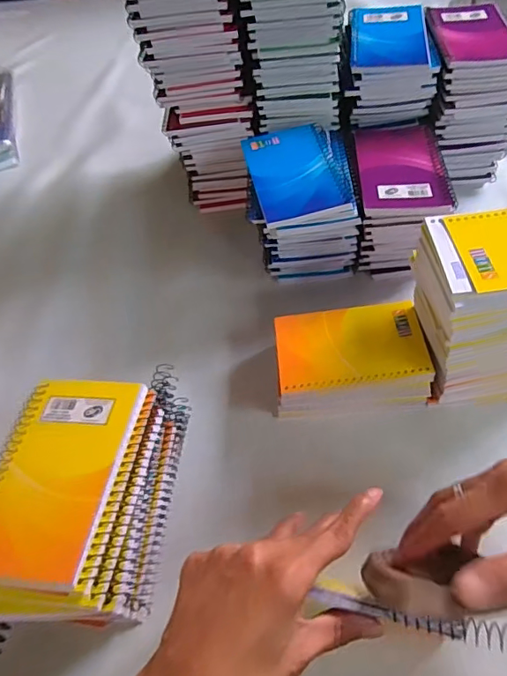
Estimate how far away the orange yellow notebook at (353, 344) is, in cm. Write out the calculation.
Edges: (277, 368), (430, 355)
True size ≈ 13.6 cm
Size in pixels = √((430 − 277)² + (368 − 355)²) = 154 px
Focal length ≈ 500 px
Distance = focal length × true size / size in pixels = 500 × 13.6 / 154 = 44.2 cm
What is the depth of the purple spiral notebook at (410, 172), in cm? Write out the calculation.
Edges: (355, 172), (445, 172)
True size ≈ 9.2 cm
Size in pixels = 445 − 355 = 90 px
Distance = focal length × true size / size in pixels = 500 × 9.2 / 90 = 51.1 cm
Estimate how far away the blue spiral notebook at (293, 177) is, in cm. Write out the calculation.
Edges: (289, 128), (309, 223)
True size ≈ 9.5 cm
Size in pixels = √((309 − 289)² + (223 − 128)²) = 97 px
Distance = focal length × true size / size in pixels = 500 × 9.5 / 97 = 49.0 cm
